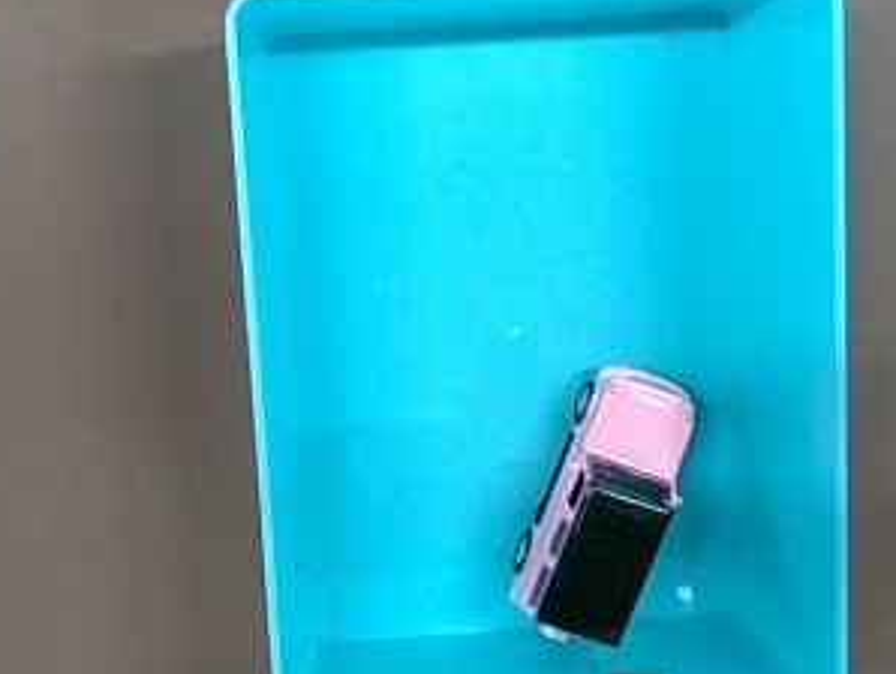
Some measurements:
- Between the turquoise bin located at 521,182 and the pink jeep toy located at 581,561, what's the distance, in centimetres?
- around 17 centimetres
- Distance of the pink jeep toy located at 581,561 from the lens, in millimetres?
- around 511 millimetres
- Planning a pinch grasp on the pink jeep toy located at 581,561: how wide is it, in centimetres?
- around 6 centimetres
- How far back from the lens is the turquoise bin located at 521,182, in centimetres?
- around 55 centimetres
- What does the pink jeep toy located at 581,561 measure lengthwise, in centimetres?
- around 13 centimetres
